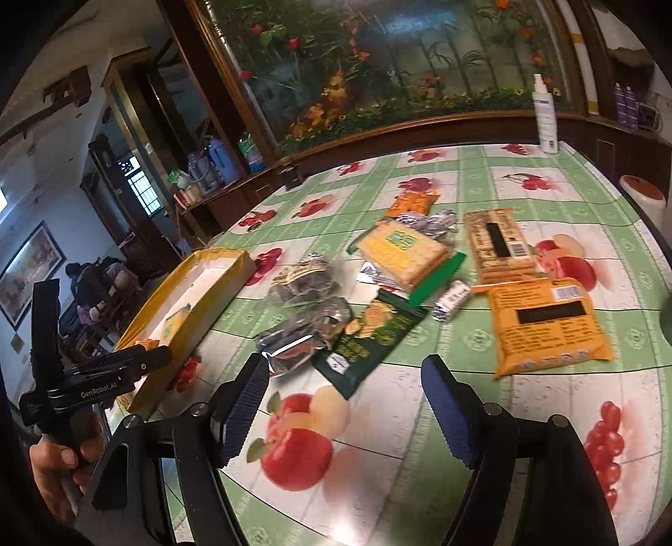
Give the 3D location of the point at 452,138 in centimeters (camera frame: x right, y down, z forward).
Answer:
(50.9, -70.4, 98.2)

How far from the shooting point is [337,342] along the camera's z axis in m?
0.21

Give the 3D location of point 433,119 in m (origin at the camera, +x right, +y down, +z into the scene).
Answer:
(0.418, -0.789, 0.958)

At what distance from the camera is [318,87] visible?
104.9 cm

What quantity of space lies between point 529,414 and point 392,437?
0.09 m

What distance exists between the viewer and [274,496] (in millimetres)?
133

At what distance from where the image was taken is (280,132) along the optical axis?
1341mm

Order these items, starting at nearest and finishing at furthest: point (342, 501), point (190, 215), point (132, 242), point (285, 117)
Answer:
point (342, 501)
point (285, 117)
point (190, 215)
point (132, 242)

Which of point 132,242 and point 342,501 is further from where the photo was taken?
point 132,242

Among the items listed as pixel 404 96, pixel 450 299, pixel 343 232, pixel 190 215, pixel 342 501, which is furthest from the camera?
pixel 190 215

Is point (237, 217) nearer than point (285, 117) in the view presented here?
No

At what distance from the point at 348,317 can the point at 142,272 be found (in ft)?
15.61

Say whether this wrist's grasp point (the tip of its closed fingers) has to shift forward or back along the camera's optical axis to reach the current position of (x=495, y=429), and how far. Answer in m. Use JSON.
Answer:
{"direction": "back", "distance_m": 0.075}

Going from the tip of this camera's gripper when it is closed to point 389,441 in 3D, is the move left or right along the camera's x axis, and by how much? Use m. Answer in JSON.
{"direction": "right", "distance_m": 0.028}

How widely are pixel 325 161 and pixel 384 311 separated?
1319 mm

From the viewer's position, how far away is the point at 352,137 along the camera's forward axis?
115.6 centimetres

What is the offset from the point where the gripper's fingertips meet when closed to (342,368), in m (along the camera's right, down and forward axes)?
(-0.002, 0.024, 0.061)

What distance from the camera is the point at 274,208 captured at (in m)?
0.60

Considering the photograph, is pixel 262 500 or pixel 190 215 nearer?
pixel 262 500

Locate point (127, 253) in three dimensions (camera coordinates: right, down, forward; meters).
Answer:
(-3.821, -0.635, 3.380)

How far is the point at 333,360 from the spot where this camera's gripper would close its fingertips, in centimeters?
7.2

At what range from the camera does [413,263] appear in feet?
0.65

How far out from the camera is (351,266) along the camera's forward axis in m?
0.30

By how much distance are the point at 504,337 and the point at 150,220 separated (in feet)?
13.94

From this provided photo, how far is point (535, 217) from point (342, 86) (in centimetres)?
122.4

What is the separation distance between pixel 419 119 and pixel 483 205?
40.60 inches

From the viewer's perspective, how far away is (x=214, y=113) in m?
1.24
